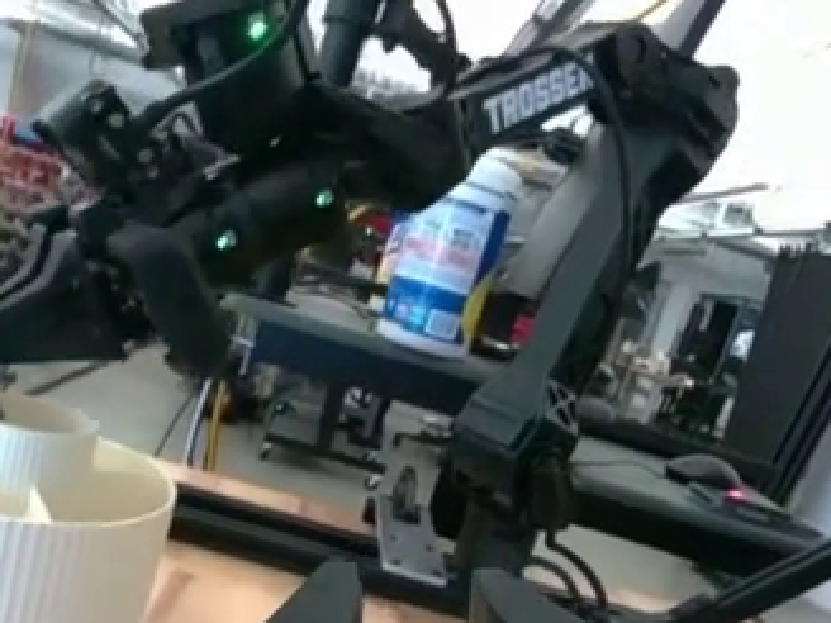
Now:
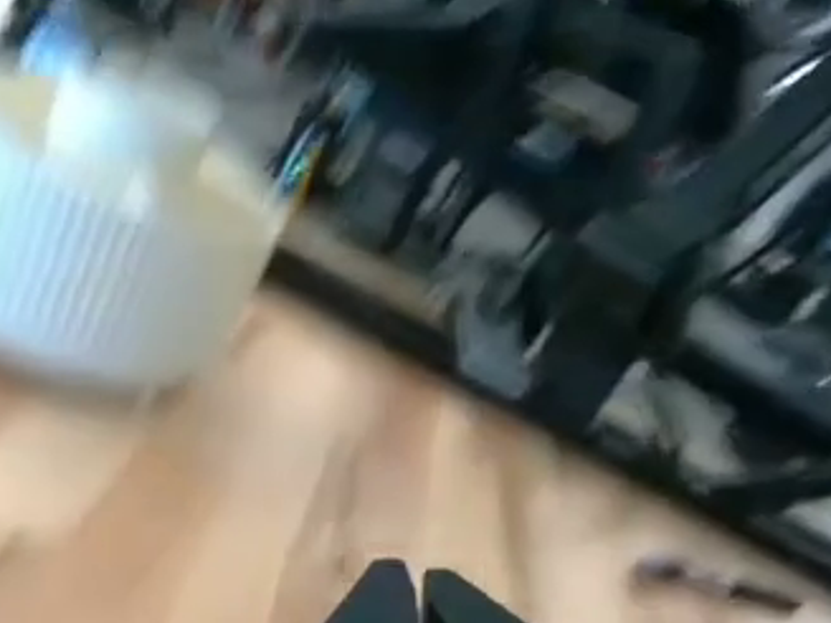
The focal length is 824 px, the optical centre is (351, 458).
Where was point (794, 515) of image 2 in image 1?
out of view
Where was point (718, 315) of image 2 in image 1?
[616, 456]
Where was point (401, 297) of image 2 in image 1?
[319, 515]
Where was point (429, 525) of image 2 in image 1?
out of view
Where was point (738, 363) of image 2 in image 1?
[649, 500]
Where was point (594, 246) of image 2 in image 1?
[465, 432]
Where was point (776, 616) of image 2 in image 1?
out of view
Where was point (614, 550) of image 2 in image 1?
out of view
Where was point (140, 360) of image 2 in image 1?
out of view
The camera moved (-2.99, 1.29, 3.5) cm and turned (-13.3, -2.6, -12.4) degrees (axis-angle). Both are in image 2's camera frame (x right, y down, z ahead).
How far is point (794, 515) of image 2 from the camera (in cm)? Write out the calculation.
In image 1: out of view, so can't triangulate
Depth by eye ≈ 65.1 cm
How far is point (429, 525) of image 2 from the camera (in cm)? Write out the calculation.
In image 1: out of view, so can't triangulate
Depth by eye ≈ 40.1 cm
